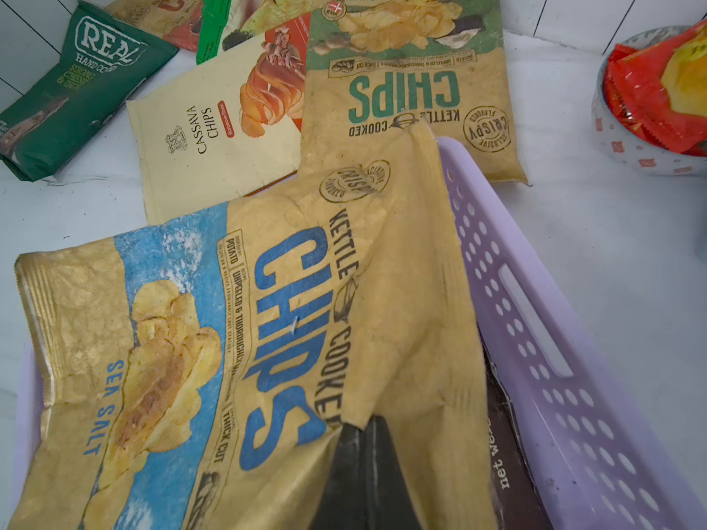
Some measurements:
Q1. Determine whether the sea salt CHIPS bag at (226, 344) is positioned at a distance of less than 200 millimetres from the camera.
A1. yes

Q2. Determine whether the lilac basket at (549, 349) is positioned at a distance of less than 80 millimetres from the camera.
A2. no

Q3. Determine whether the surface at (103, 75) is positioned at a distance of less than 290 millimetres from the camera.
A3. no

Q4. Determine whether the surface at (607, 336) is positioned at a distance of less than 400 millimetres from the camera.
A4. yes

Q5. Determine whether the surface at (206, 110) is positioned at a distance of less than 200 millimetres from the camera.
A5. no

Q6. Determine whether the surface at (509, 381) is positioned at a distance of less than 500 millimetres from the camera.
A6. yes

